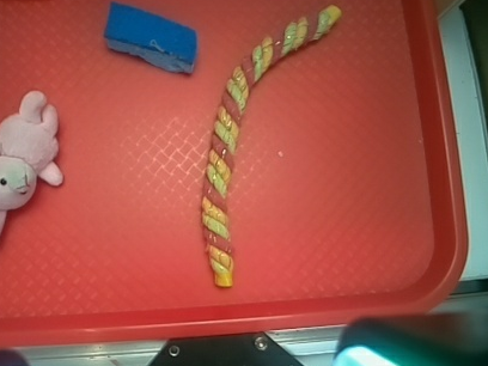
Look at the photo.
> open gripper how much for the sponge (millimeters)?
34 millimeters.
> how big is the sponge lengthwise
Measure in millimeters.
68 millimeters.
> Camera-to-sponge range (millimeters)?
277 millimeters.
